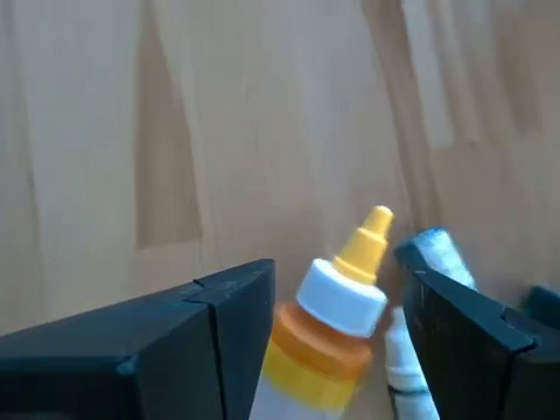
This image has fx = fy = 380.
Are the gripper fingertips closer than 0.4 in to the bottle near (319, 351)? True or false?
False.
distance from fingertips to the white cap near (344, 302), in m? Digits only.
0.010
